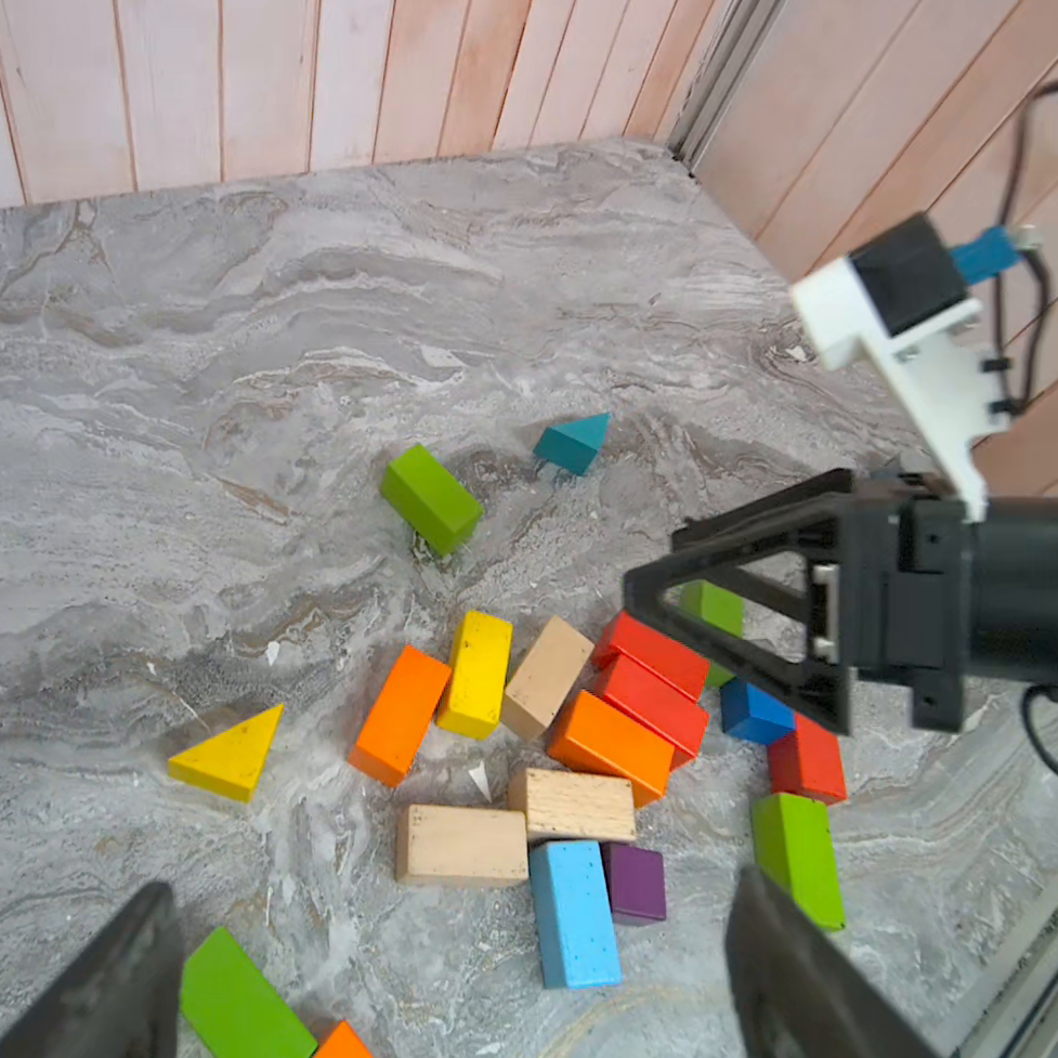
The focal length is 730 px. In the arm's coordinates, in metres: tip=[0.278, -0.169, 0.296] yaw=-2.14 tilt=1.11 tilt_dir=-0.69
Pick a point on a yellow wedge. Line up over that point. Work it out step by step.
Yellow wedge: pixel (231, 754)
Where the gripper would land: (296, 1006)
Error right in the picture ≈ -0.042 m
Error up in the picture ≈ 0.090 m
Picture right, in the arm's axes = (cos(yaw), sin(yaw)) = (cos(-2.14), sin(-2.14)) = (-0.539, -0.842)
Picture up, in the arm's axes = (-sin(yaw), cos(yaw)) = (0.842, -0.539)
Move = error right × picture right + error up × picture up = -0.042 × (-0.539, -0.842) + 0.090 × (0.842, -0.539) = (0.098, -0.013) m
New position = tip + move = (0.278, -0.169) + (0.098, -0.013) = (0.376, -0.182) m
Length of the move = √(0.098² + (-0.013)²) = 0.099 m
Lined up to begin with (within 0.02 m)? 0.099 ≥ 0.02, so no
